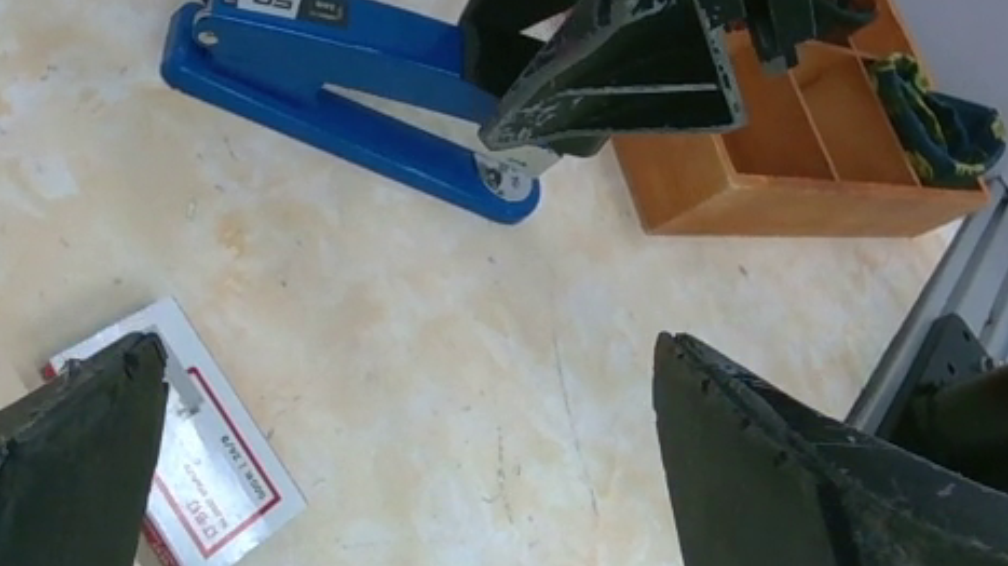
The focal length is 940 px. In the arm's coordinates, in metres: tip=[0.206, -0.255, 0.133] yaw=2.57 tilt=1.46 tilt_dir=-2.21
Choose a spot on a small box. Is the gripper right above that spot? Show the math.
Small box: pixel (221, 491)
Going straight down, the gripper lands at: (163, 523)
Gap right in the picture ≈ 0.014 m
Gap up in the picture ≈ 0.010 m
Picture right, in the arm's axes = (cos(yaw), sin(yaw)) = (cos(2.57), sin(2.57)) = (-0.841, 0.541)
Picture up, in the arm's axes = (-sin(yaw), cos(yaw)) = (-0.541, -0.841)
Move = gap right × picture right + gap up × picture up = 0.014 × (-0.841, 0.541) + 0.010 × (-0.541, -0.841) = (-0.017, -0.001) m
New position = tip + move = (0.206, -0.255) + (-0.017, -0.001) = (0.189, -0.256) m
Length of the move = √((-0.017)² + (-0.001)²) = 0.017 m
Lined up (within 0.02 m)? 0.017 < 0.02, so yes
